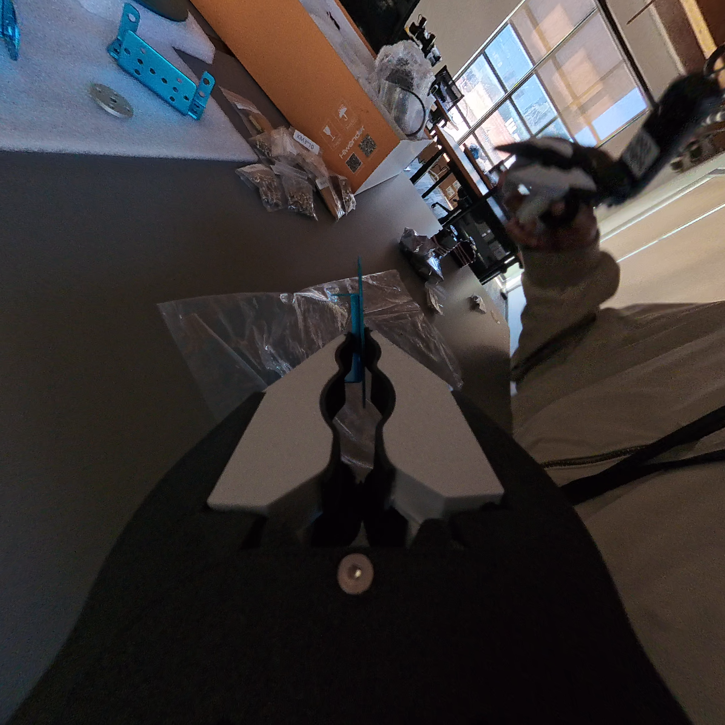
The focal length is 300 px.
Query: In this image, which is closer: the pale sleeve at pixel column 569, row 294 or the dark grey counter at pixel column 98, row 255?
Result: dark grey counter
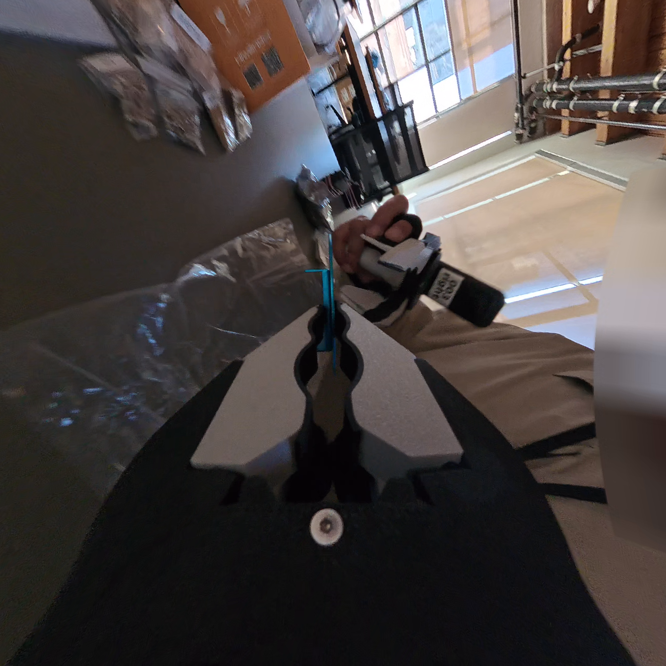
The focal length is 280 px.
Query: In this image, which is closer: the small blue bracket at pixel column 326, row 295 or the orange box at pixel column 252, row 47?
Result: small blue bracket
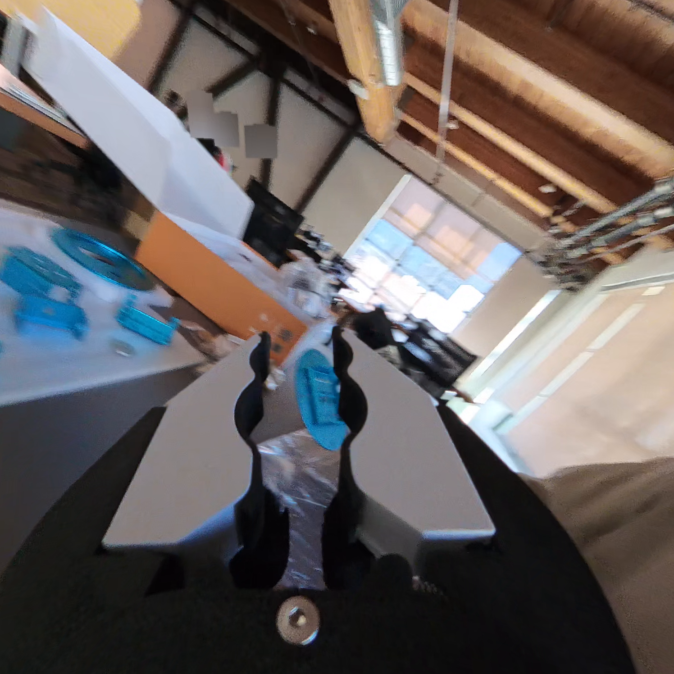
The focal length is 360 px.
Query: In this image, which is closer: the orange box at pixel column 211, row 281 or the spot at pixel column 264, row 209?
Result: orange box at pixel column 211, row 281
